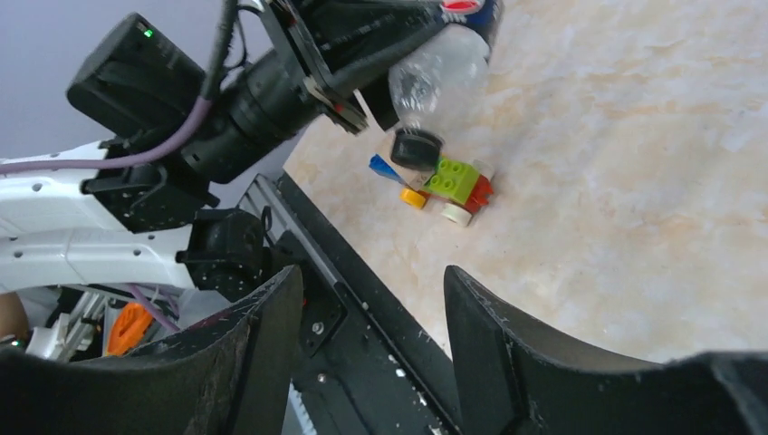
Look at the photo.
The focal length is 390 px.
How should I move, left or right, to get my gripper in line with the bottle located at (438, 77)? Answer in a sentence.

To line up with the bottle located at (438, 77), the gripper must shift right.

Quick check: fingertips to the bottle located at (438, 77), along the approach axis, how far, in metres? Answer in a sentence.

In the pointing direction, the distance still to close between the jaws and the bottle located at (438, 77) is 0.125 metres.

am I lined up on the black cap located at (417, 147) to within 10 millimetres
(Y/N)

N

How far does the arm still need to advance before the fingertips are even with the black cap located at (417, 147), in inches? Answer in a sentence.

The black cap located at (417, 147) lies ahead of the gripper tips, along the gripper axis, by 3.9 inches.

